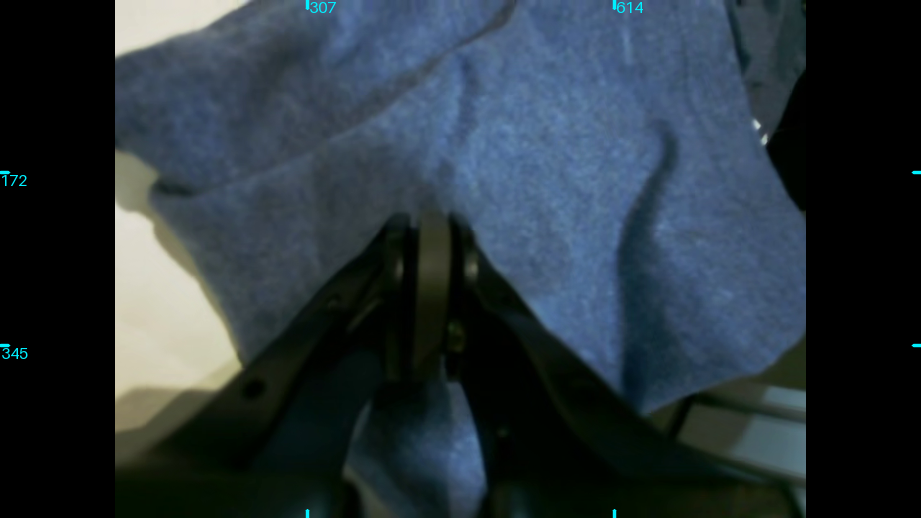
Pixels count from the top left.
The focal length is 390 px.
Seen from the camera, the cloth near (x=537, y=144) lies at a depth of 0.158 m.
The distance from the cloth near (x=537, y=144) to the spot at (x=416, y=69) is 0.055 m.
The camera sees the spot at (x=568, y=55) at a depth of 0.170 m.
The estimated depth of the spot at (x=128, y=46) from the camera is 0.097 m.
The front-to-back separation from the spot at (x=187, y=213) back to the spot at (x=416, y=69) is 0.040 m.
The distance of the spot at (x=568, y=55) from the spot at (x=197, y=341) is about 0.174 m.
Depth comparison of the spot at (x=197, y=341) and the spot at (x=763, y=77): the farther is the spot at (x=763, y=77).
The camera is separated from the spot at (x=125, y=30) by 0.097 m.
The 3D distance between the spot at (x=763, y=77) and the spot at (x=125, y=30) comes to 0.324 m.
